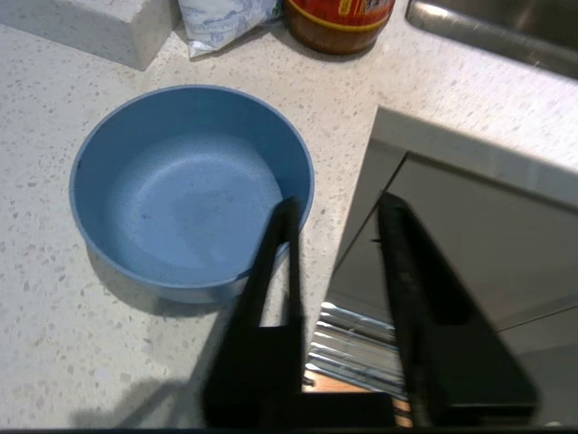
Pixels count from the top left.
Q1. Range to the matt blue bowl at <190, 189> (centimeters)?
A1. 23.9 centimeters

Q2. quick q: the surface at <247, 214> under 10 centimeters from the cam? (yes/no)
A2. no

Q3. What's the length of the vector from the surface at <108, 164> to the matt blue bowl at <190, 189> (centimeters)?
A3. 4.8 centimeters

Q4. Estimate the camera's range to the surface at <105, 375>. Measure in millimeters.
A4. 202 millimeters

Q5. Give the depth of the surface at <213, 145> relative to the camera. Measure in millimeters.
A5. 242 millimeters

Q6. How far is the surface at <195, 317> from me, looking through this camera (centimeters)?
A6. 21.8 centimeters

